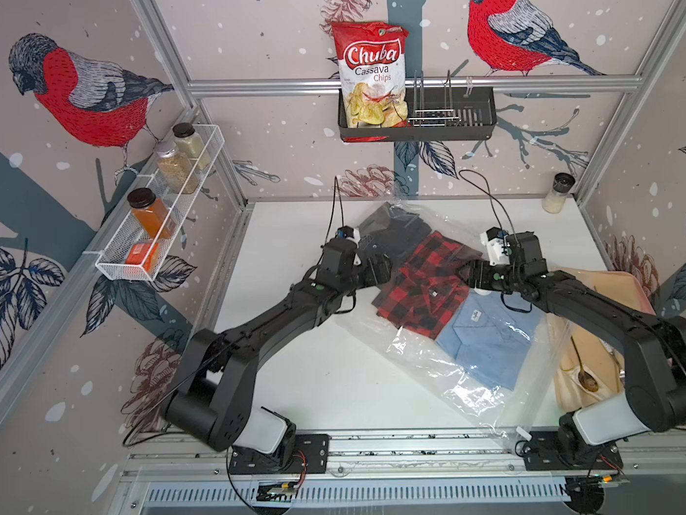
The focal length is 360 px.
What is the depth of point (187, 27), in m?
0.857
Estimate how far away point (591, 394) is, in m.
0.809
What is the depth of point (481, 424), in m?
0.777
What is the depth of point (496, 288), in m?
0.812
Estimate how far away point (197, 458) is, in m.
0.757
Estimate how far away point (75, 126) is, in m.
0.648
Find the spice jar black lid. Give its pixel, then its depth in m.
(182, 130), 0.817 m
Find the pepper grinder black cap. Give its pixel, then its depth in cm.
(562, 183), 111.6 cm
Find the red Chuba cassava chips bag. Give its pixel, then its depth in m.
(371, 57), 0.831 m
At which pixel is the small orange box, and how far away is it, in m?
(139, 255), 0.682 m
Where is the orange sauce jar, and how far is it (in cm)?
(148, 210), 67.0 cm
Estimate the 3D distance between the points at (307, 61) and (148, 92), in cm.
38.1
